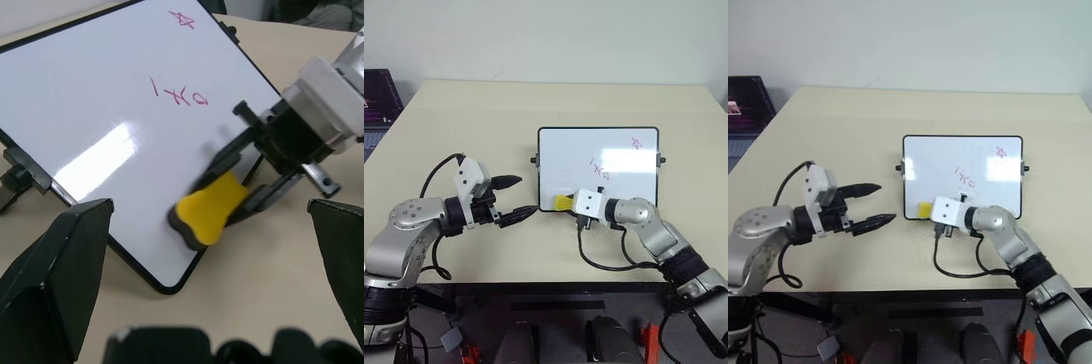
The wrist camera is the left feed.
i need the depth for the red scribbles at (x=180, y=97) Roughly 0.270 metres.
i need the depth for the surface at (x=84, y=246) Roughly 0.077 metres.
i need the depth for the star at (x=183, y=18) Roughly 0.315 metres.
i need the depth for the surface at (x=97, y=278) Roughly 0.088 metres.
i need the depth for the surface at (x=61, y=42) Roughly 0.225 metres.
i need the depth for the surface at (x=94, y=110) Roughly 0.218 metres.
